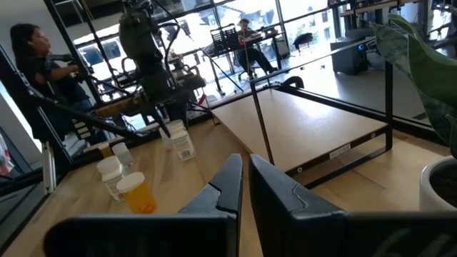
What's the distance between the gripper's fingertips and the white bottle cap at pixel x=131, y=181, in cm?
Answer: 32.4 cm
